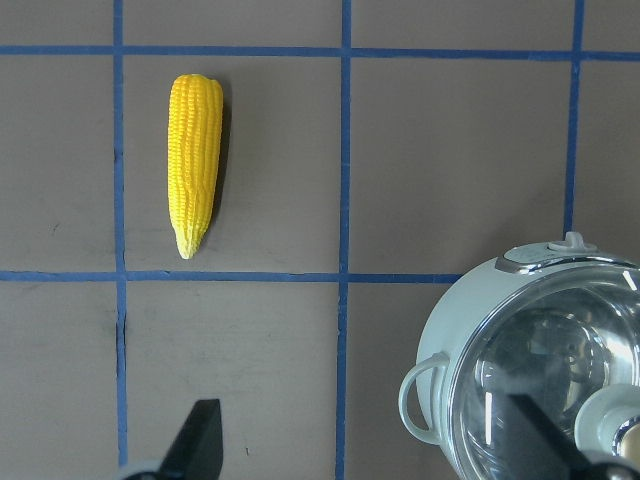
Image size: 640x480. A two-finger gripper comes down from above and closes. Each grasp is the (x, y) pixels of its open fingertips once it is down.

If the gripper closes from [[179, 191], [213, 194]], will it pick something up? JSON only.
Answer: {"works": false, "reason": "too_narrow"}

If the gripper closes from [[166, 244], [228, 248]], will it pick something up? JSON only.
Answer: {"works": false, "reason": "off_balance"}

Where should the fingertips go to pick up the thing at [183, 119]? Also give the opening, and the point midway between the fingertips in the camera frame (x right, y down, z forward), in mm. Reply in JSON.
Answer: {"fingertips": [[166, 168], [229, 170]], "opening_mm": 66, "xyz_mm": [-131, -72, 481]}

